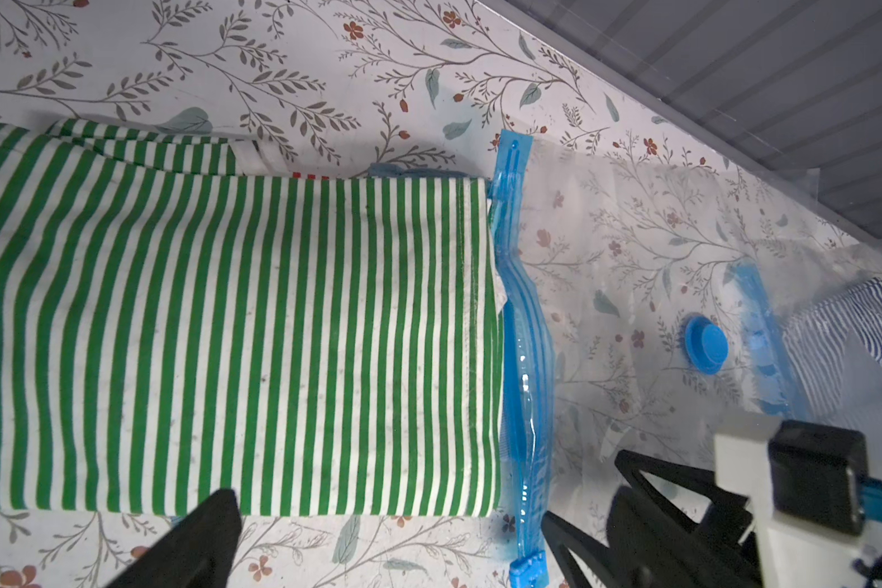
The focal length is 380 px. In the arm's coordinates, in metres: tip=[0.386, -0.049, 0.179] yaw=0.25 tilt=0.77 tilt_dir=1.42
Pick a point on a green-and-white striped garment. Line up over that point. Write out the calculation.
Green-and-white striped garment: pixel (173, 338)
Where the gripper would land: (346, 445)
Gap right in the picture: about -0.084 m
Gap up in the picture: about 0.050 m
Picture right, in the arm's axes = (cos(yaw), sin(yaw)) = (cos(0.25), sin(0.25)) = (0.969, 0.247)
Picture up, in the arm's axes = (-sin(yaw), cos(yaw)) = (-0.247, 0.969)
Move = gap right * picture right + gap up * picture up = -0.084 * (0.969, 0.247) + 0.050 * (-0.247, 0.969) = (-0.094, 0.028) m
Goal = tip + move = (0.386, -0.049) + (-0.094, 0.028) = (0.292, -0.021) m
Length of the move = sqrt((-0.094)^2 + 0.028^2) = 0.098 m
Lined up already (within 0.02 m)? 0.098 >= 0.02, so no
